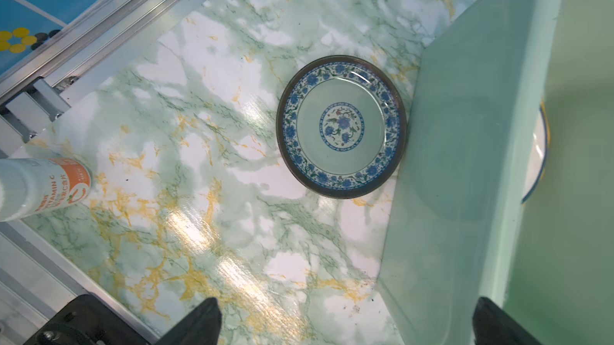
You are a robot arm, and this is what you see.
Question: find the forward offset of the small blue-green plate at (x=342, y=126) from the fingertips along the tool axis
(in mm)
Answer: Estimated 236 millimeters.

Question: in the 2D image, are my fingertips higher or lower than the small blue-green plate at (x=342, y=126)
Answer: The fingertips are lower in the 2D image.

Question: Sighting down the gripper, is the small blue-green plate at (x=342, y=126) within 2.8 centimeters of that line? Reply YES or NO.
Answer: YES

